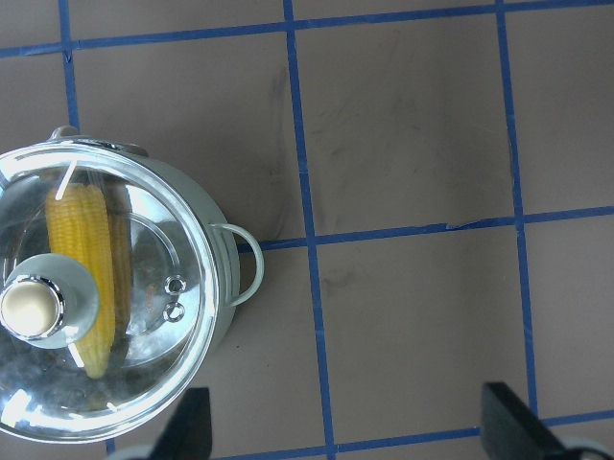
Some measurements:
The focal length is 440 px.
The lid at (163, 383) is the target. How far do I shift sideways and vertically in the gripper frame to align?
The alignment correction needed for the lid at (163, 383) in the gripper frame is 137 mm left and 93 mm down.
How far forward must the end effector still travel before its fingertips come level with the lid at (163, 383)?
Estimated 211 mm.
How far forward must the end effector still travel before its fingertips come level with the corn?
Estimated 242 mm.
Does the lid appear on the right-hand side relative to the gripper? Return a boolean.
false
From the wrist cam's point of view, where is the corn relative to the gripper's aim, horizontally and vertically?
Move the gripper 217 mm left and 19 mm up.
